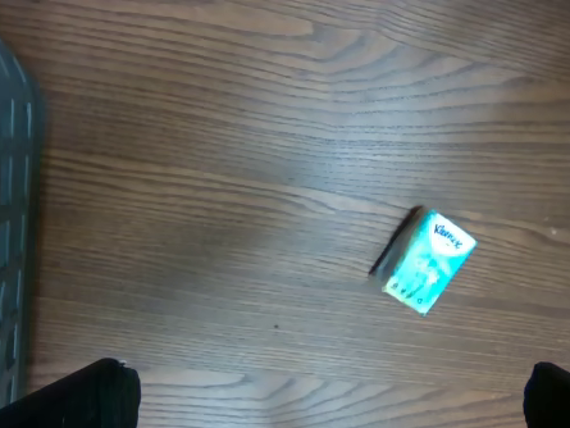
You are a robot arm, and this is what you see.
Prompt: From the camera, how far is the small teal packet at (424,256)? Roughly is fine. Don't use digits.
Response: thirty-two centimetres

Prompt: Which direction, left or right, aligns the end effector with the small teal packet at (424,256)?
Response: right

